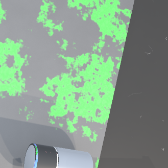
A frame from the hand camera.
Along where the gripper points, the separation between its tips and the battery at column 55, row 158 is 13.8 centimetres.
